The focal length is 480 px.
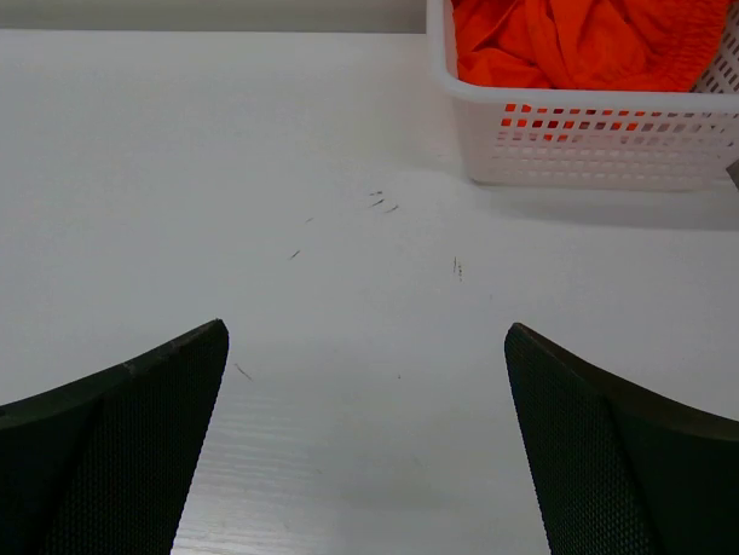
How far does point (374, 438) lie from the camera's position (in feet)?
0.86

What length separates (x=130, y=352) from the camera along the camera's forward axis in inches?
11.78

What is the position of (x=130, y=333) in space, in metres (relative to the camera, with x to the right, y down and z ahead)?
(-0.154, 0.036, 0.308)

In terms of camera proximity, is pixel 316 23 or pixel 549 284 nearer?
pixel 549 284

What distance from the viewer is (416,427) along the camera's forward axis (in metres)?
0.26

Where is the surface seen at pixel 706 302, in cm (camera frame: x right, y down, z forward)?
(22.5, 1.7, 30.7)

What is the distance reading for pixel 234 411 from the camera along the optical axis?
27.4cm

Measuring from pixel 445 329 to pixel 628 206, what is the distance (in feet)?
0.62

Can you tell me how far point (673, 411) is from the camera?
78 mm

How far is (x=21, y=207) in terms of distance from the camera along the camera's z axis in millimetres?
383

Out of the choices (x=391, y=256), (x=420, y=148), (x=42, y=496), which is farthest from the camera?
(x=420, y=148)

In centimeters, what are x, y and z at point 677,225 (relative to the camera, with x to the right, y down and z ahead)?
(23.4, -3.9, 34.9)

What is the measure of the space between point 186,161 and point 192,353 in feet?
1.08

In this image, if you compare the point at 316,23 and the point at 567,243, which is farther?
the point at 316,23

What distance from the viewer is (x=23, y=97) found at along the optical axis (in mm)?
484

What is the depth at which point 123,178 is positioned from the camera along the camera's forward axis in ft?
1.31

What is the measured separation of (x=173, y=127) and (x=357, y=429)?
33.6cm

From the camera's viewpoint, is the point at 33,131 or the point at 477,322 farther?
the point at 33,131

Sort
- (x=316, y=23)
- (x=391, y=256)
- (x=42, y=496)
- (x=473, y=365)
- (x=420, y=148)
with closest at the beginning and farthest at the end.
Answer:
(x=42, y=496) → (x=473, y=365) → (x=391, y=256) → (x=420, y=148) → (x=316, y=23)

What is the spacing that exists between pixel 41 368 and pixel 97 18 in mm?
521

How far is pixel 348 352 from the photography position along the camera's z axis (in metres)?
0.29

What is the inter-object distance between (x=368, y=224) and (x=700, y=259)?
0.24 metres

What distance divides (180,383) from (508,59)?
41.9 centimetres
